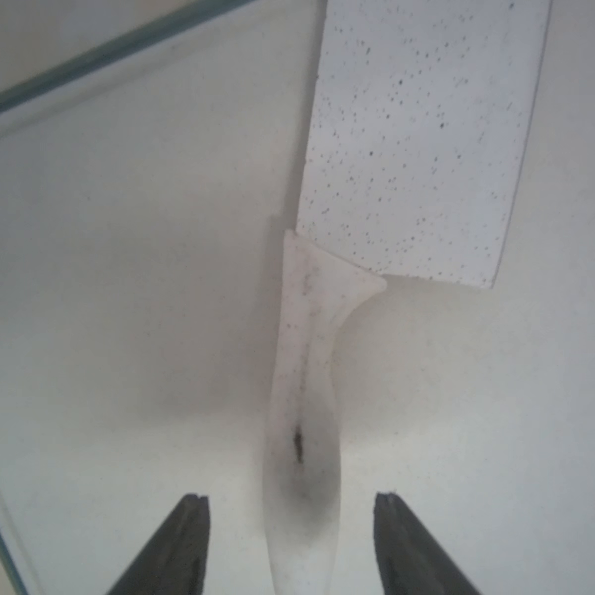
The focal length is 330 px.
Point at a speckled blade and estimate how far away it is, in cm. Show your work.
Position in the image: (426, 83)
Edge pixels: (312, 114), (524, 145)
Apparent size = √((524 - 312)² + (145 - 114)²) = 214 px
Physical size ≈ 6.8 cm
Distance = focal length × physical size / apparent size = 330 × 6.8 / 214 = 10.5 cm
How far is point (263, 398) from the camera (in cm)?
12.6
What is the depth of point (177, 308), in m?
0.124
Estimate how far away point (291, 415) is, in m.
0.112
